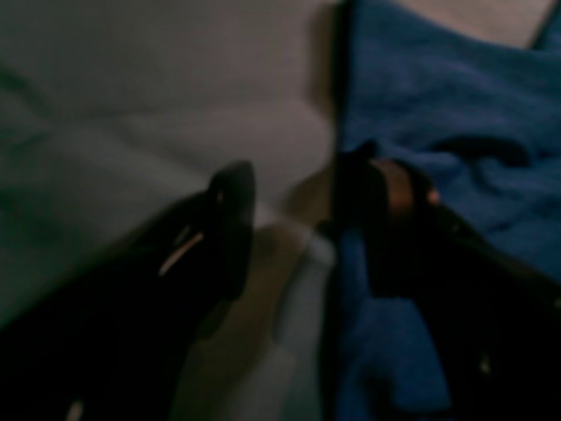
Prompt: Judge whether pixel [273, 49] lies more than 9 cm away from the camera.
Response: yes

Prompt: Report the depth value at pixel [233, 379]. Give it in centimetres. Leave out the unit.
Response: 11.1

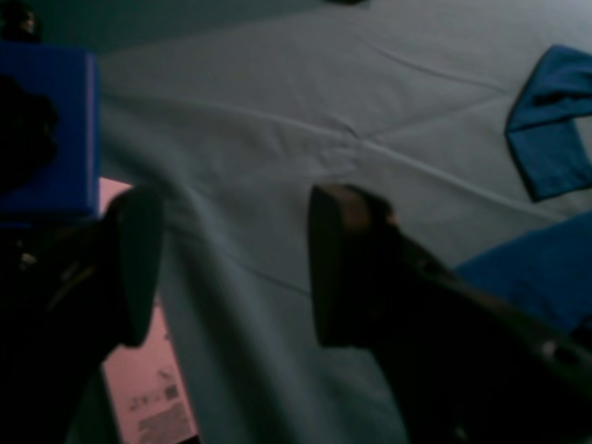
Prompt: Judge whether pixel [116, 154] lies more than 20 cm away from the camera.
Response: yes

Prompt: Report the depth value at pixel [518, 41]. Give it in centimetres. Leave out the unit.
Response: 50.2

